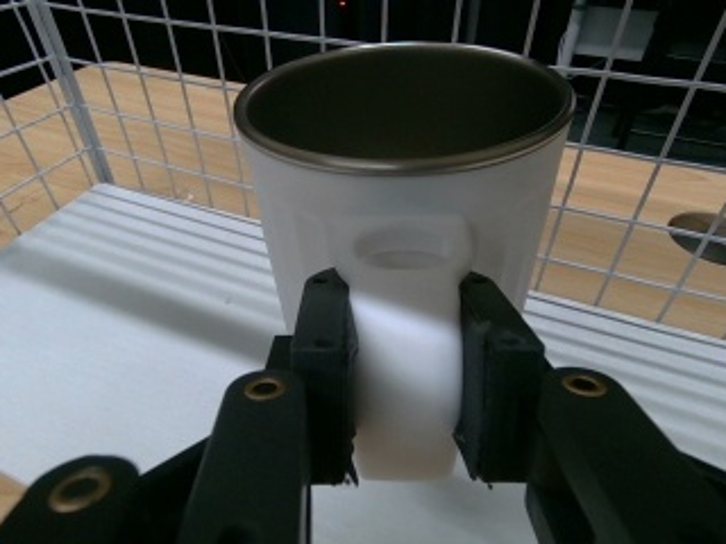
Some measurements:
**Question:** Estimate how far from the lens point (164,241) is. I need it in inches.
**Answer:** 9.9 in.

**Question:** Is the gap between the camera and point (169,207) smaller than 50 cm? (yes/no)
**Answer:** yes

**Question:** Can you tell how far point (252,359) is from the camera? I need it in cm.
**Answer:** About 19.5 cm.

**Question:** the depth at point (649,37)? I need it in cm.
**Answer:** The depth is 148.8 cm.

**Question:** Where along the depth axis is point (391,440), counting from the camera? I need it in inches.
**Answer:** I'd say 3.4 in.

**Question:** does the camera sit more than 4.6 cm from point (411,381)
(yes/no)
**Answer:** yes

